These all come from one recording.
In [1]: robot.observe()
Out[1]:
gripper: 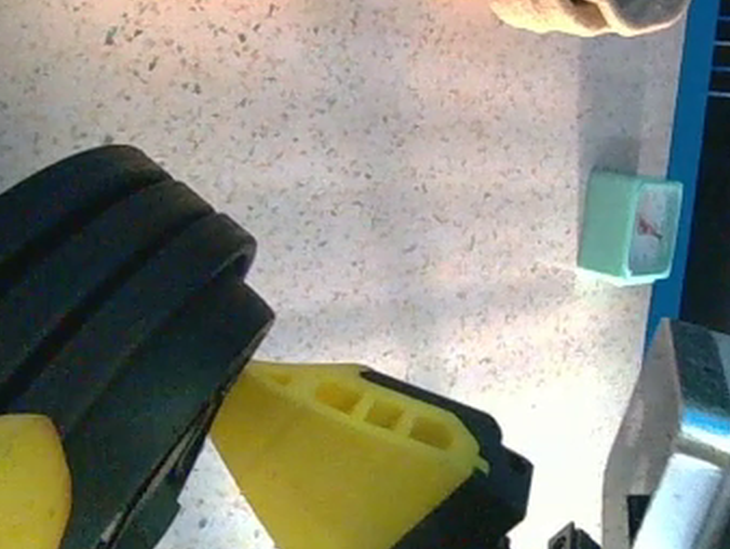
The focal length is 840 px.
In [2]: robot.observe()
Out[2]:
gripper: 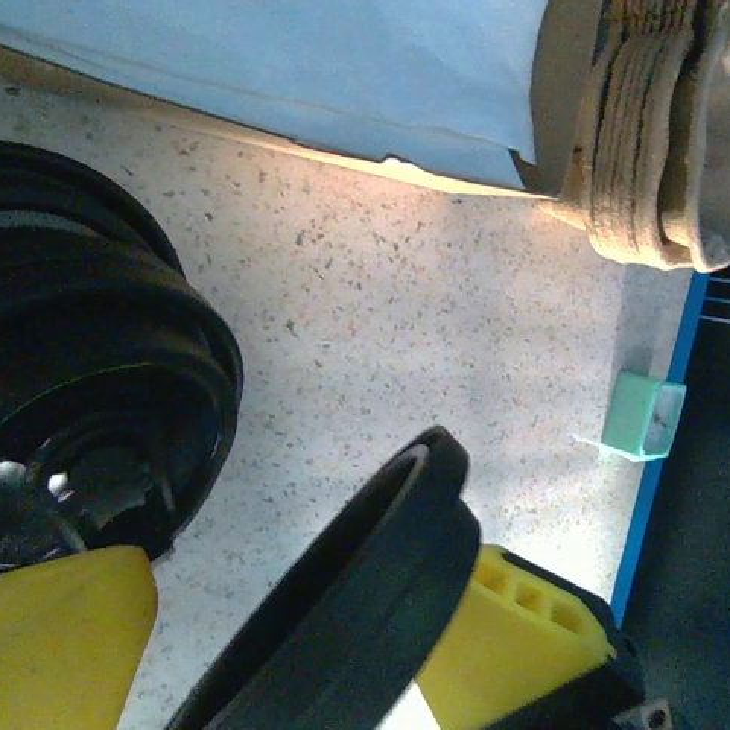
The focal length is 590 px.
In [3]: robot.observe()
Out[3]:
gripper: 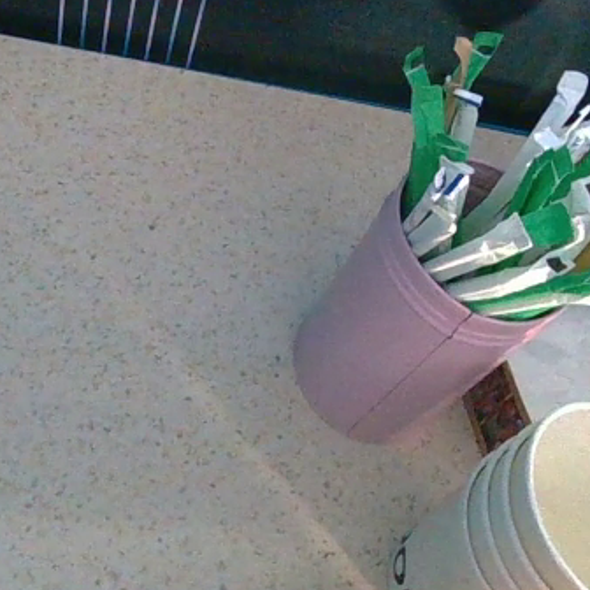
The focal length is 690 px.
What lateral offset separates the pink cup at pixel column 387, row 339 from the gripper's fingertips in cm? 5.4 cm to the right
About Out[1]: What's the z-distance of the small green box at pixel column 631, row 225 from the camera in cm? 46.5 cm
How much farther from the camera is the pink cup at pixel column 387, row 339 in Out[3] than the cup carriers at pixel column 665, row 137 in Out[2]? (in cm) 10.7 cm
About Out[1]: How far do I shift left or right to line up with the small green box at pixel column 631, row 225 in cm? 8.6 cm to the right
